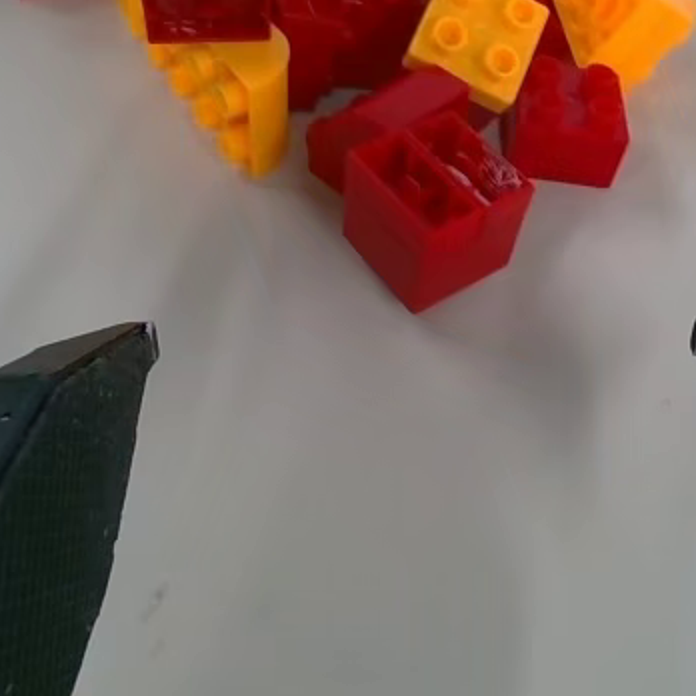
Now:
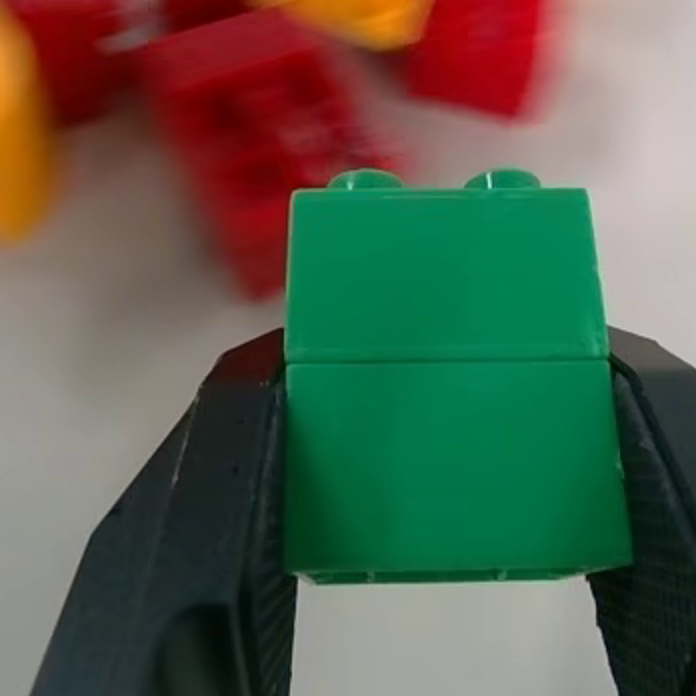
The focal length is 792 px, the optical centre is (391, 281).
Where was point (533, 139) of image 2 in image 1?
[614, 200]
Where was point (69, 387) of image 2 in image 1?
[267, 395]
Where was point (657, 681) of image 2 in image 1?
on the gripper
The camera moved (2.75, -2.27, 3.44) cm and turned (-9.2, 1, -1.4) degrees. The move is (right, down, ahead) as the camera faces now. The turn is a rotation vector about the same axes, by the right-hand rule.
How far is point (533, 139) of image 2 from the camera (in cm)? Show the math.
In image 1: (614, 200)
Lens distortion: small
Corrected for the turn = (614, 200) rotated by (9.2, -1, 1.4) degrees = (609, 74)
Disparity in x = 609 - 533 = 76 px
Pixels from centre = 609 - 391 = 218 px
Depth = (focal length · move right - pixels from centre · move ahead) / disparity = (792 · 2.75 - 218 · 3.44) / 76 = (2178 - 749.92) / 76 = 1428.08 / 76 = 18.8 cm
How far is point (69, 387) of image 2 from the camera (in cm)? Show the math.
In image 1: (267, 395)
Lens distortion: small
Corrected for the turn = (267, 395) rotated by (9.2, -1, 1.4) degrees = (253, 264)
Disparity in x = 253 - 69 = 184 px
Pixels from centre = 253 - 391 = -138 px
Depth = (focal length · move right - pixels from centre · move ahead) / disparity = (792 · 2.75 - (-138) · 3.44) / 184 = (2178 - (-474.72)) / 184 = 2652.72 / 184 = 14.4 cm
